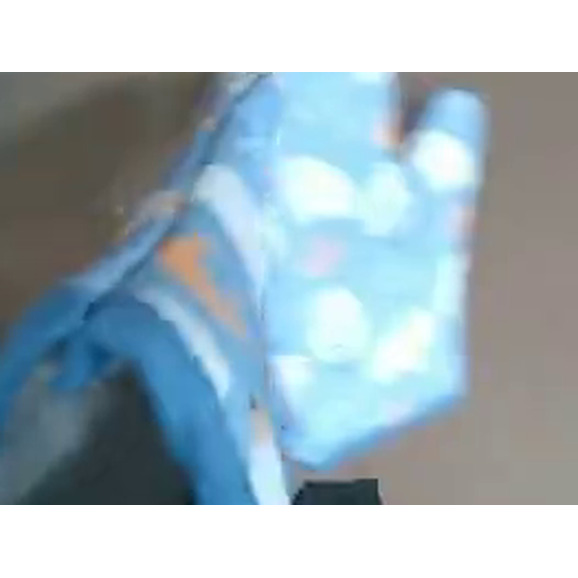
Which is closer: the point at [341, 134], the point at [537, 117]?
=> the point at [341, 134]
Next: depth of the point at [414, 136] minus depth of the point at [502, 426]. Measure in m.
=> -0.135 meters
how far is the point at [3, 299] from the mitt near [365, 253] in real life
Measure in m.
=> 0.197 meters
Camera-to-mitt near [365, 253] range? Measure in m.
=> 0.489 meters
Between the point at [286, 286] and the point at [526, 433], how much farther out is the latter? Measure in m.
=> 0.173 meters
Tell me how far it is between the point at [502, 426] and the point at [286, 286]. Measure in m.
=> 0.246 meters
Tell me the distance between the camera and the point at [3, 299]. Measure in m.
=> 0.414 meters
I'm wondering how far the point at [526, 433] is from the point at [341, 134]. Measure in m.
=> 0.309 meters
